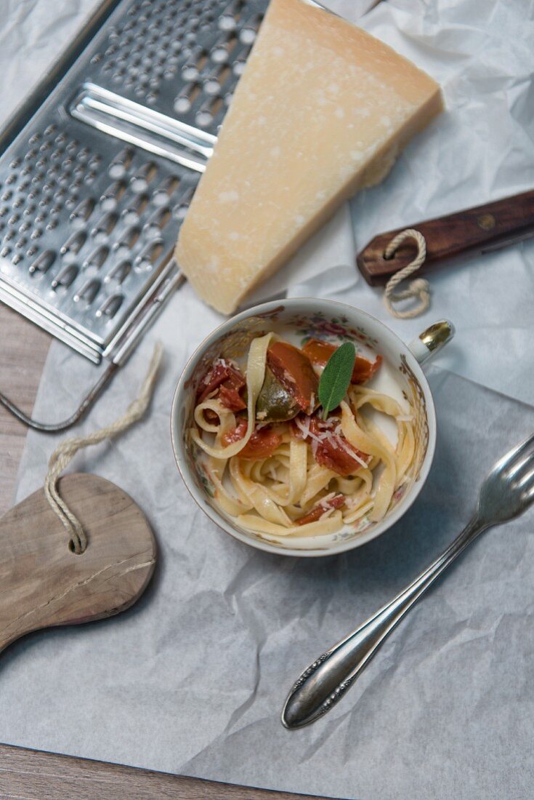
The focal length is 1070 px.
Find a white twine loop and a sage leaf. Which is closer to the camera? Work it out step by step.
White twine loop: pixel (94, 439), depth: about 47.3 cm
Sage leaf: pixel (336, 377), depth: about 42.8 cm
Comparison: 42.8 < 47.3
Closer: sage leaf
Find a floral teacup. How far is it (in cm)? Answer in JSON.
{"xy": [301, 331], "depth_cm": 45.9}
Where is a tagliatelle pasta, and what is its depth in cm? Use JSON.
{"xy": [298, 443], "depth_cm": 44.0}
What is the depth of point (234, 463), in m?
0.44
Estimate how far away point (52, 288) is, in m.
0.48
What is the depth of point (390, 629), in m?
0.45
